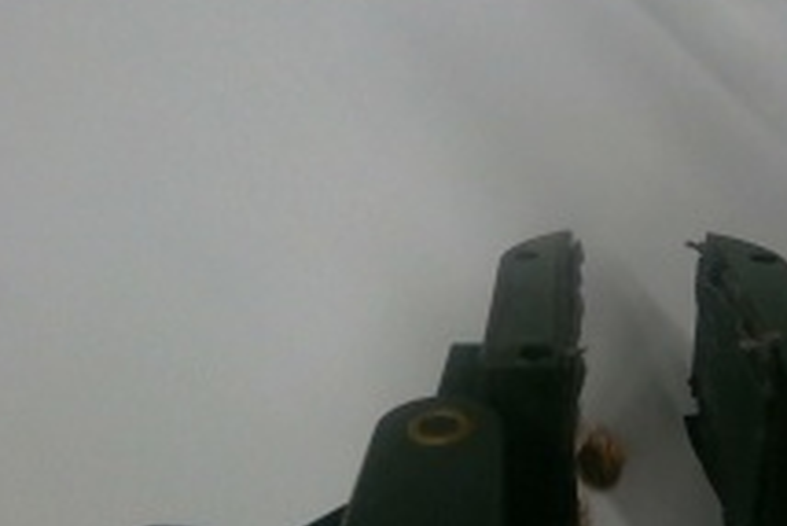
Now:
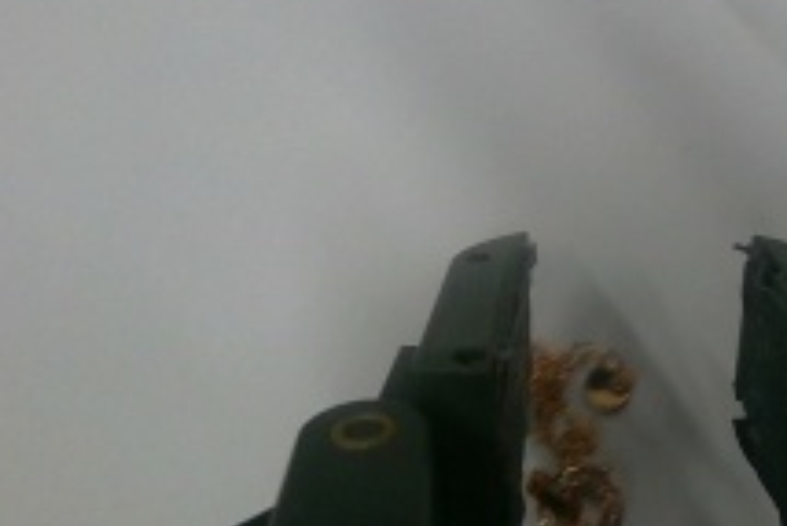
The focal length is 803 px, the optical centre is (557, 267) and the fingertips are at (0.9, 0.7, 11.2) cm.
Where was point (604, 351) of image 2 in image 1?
[596, 424]
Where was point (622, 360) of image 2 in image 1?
[612, 436]
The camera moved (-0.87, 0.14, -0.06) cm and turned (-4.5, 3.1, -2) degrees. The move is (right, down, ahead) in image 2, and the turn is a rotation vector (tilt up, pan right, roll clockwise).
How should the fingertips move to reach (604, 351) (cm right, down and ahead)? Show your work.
In image 1: (596, 424)
Lens distortion: small
With the camera's turn undone = (596, 424) rotated by (4.5, -3.1, 2) degrees = (548, 360)
Disparity in x = 548 - 604 = -56 px
Pixels from centre = 548 - 557 = -9 px
Depth = (focal length * move right - pixels from centre * move ahead) / disparity = (803 * (-0.87) - (-9) * (-0.06)) / (-56) = (-698.61 - 0.54) / (-56) = -699.15 / (-56) = 12.5 cm
Right of the camera = (x - centre x) * depth / focal length = (604 - 557) * 12.5 / 803 = 0.7 cm
Down from the camera = (y - centre y) * depth / focal length = (351 - 267) * 12.5 / 803 = 1.3 cm
Offset = (right, down, depth) - fingertips = (0.7, 1.3, 12.5) - (0.9, 0.7, 11.2) = (-0.2, 0.6, 1.3) cm
Between the fingers? maybe
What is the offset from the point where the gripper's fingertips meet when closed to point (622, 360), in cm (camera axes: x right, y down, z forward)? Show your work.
In image 1: (612, 436)
Lens distortion: small
With the camera's turn undone = (612, 436) rotated by (4.5, -3.1, 2) degrees = (563, 372)
Disparity in x = 563 - 622 = -59 px
Pixels from centre = 563 - 557 = 6 px
Depth = (focal length * move right - pixels from centre * move ahead) / disparity = (803 * (-0.87) - 6 * (-0.06)) / (-59) = (-698.61 - (-0.36)) / (-59) = -698.25 / (-59) = 11.8 cm
Right of the camera = (x - centre x) * depth / focal length = (622 - 557) * 11.8 / 803 = 1.0 cm
Down from the camera = (y - centre y) * depth / focal length = (360 - 267) * 11.8 / 803 = 1.4 cm
Offset = (right, down, depth) - fingertips = (1.0, 1.4, 11.8) - (0.9, 0.7, 11.2) = (0.1, 0.7, 0.6) cm
Between the fingers? yes
